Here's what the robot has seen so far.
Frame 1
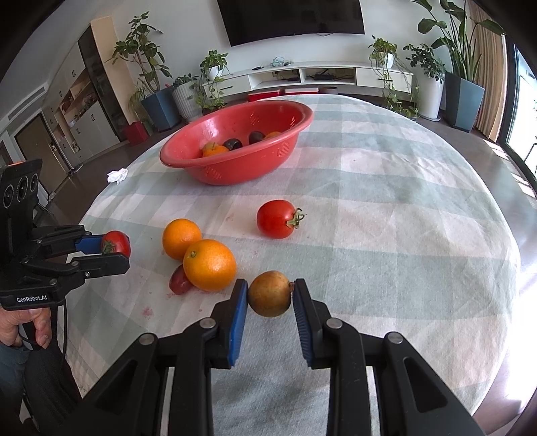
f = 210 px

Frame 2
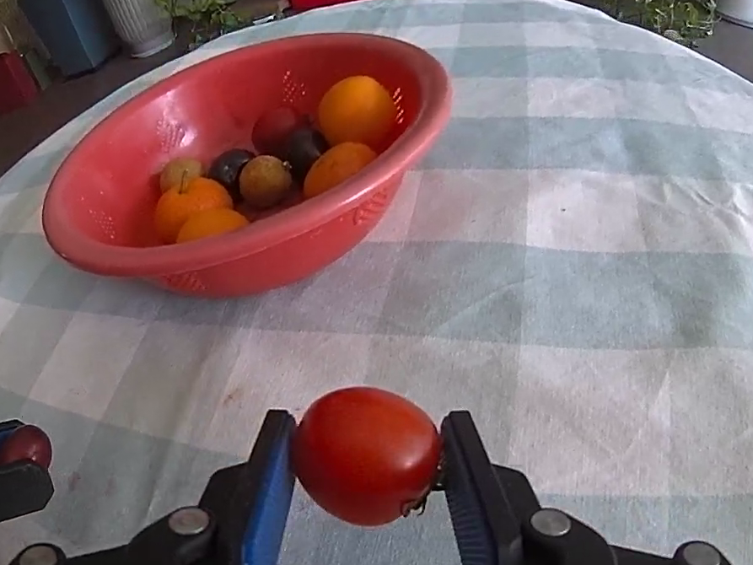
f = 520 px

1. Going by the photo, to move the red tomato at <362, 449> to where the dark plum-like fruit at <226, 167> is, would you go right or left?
Left.
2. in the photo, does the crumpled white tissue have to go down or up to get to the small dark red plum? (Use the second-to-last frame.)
Down.
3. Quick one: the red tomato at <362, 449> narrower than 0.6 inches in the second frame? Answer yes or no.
No.
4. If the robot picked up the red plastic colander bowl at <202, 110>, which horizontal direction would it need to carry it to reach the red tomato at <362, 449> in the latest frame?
Right.
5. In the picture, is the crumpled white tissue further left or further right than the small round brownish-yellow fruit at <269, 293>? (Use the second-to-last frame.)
Left.
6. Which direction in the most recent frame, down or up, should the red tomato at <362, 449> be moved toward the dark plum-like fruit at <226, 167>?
Up.
